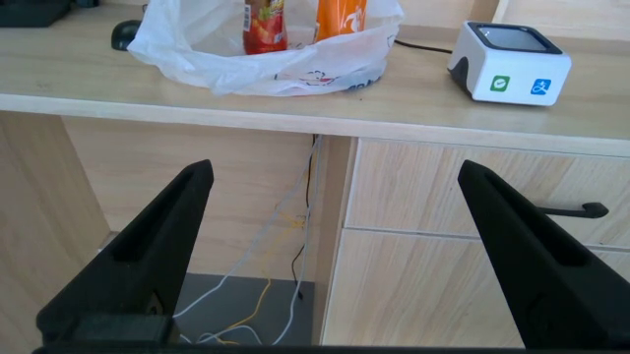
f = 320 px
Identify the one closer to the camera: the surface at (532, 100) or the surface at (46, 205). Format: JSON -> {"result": "surface at (532, 100)"}
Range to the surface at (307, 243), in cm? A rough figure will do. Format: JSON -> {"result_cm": 113}
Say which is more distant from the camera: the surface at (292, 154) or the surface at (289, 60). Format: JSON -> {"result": "surface at (292, 154)"}
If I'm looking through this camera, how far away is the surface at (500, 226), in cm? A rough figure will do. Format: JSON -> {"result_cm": 10}
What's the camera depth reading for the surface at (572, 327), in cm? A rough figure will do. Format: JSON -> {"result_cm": 7}
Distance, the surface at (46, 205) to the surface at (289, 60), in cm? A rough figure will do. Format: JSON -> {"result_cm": 92}
